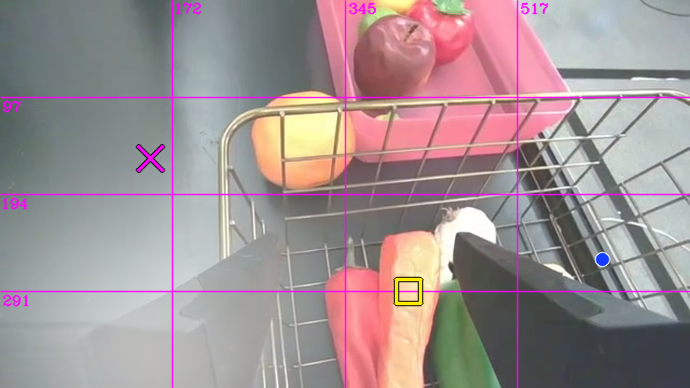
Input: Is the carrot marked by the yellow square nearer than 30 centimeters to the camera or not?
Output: yes
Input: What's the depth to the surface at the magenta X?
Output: roughly 28.0 centimeters
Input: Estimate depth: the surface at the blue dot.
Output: roughly 27.6 centimeters
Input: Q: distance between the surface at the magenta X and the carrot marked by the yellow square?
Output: roughly 22.2 centimeters
